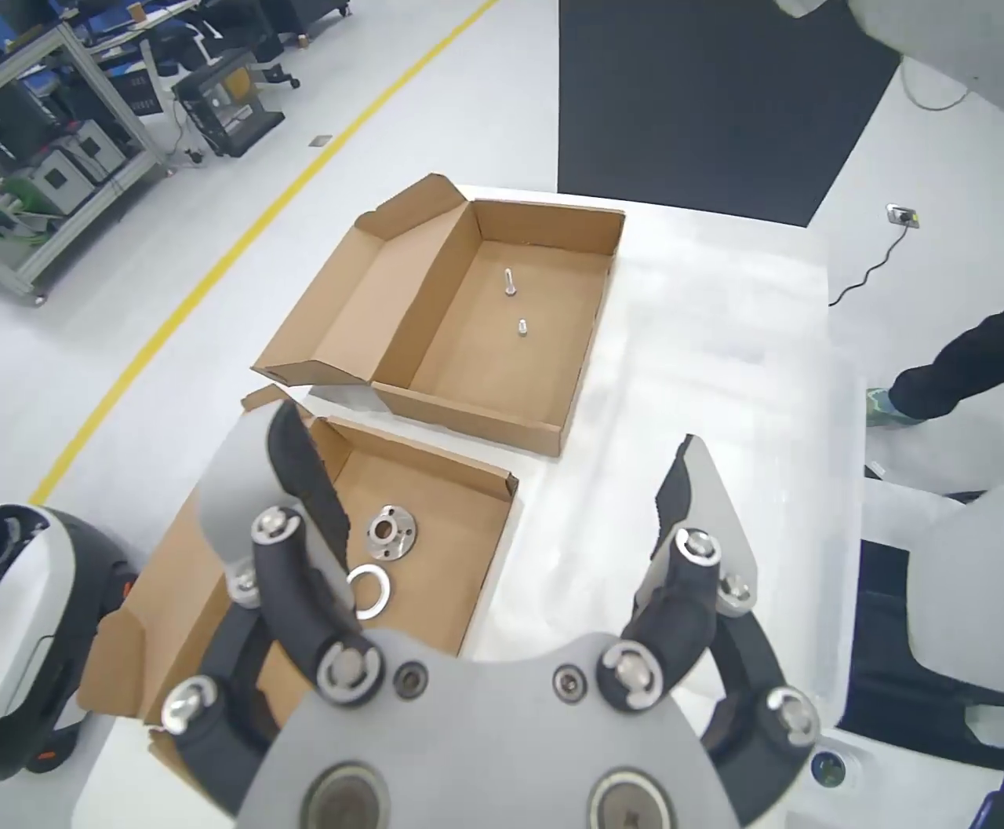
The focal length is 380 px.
### Does the flanged hub at (389, 533) stretch wider than 77 mm? (Y/N)
N

### How far is the tabletop at (705, 352) located from the flanged hub at (389, 533)?
The distance is about 412 mm.

### Along the viewing direction, how far away is the flanged hub at (389, 533)?
Depth: 386 mm.

